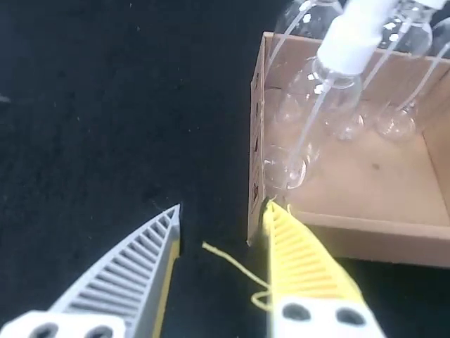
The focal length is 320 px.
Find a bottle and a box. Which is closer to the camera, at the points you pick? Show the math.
Bottle: at (325, 89), depth ≈ 15.6 cm
Box: at (375, 201), depth ≈ 23.0 cm
Depths: 15.6 < 23.0
Closer to the camera: bottle
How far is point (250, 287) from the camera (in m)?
0.191
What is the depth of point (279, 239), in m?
0.110
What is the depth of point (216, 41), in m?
0.313
